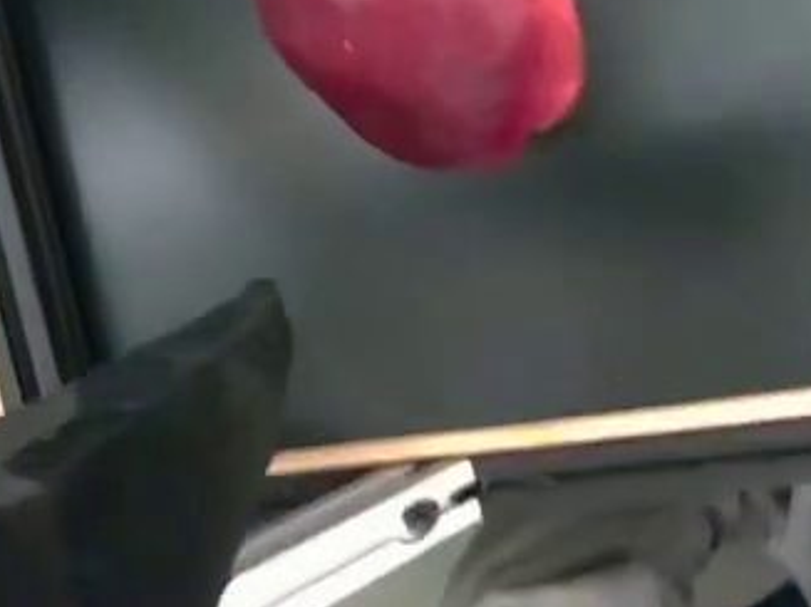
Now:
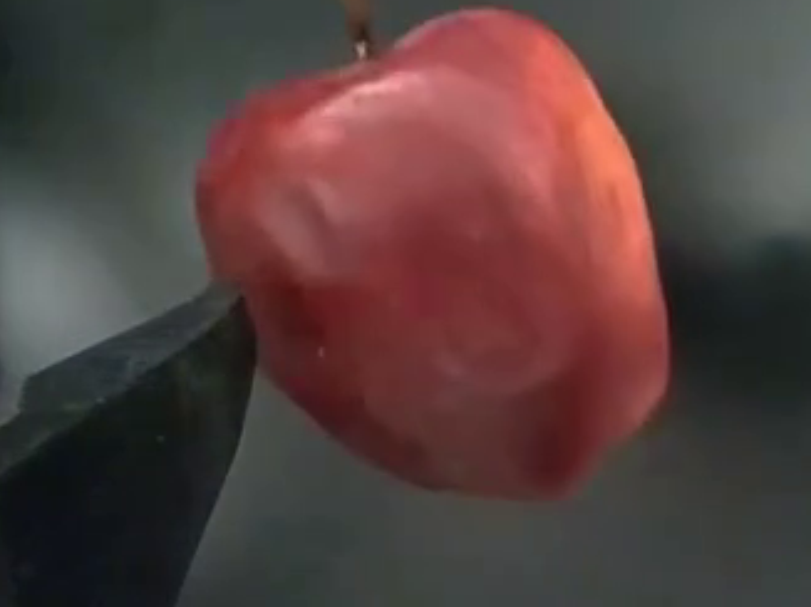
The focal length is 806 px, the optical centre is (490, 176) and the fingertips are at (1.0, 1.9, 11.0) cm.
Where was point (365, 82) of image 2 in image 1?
out of view
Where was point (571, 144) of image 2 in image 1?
out of view
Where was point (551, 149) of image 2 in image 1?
out of view
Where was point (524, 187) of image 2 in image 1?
out of view
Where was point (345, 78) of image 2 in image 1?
out of view
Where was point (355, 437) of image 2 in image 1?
[363, 118]
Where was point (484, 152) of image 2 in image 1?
out of view
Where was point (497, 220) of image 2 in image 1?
out of view
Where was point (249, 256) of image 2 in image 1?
out of view
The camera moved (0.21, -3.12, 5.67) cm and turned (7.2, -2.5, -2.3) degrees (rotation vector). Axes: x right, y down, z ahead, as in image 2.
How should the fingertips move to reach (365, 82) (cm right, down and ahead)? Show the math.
Match in image 1: out of view, so can't triangulate
Depth ≈ 11.5 cm
Right of the camera = (x − centre x) × depth / focal length = (365 − 490) × 11.5 / 806 = -1.8 cm
Down from the camera = (y − centre y) × depth / focal length = (82 − 176) × 11.5 / 806 = -1.3 cm
Offset = (right, down, depth) − fingertips = (-1.8, -1.3, 11.5) − (1.0, 1.9, 11.0) = (-2.8, -3.2, 0.5) cm
If I closed now, would that point be between the fingertips? no
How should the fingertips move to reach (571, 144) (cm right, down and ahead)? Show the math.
Match in image 1: out of view, so can't triangulate
Depth ≈ 11.4 cm
Right of the camera = (x − centre x) × depth / focal length = (571 − 490) × 11.4 / 806 = 1.1 cm
Down from the camera = (y − centre y) × depth / focal length = (144 − 176) × 11.4 / 806 = -0.5 cm
Offset = (right, down, depth) − fingertips = (1.1, -0.5, 11.4) − (1.0, 1.9, 11.0) = (0.1, -2.4, 0.4) cm
If I closed now, would that point be between the fingertips? no
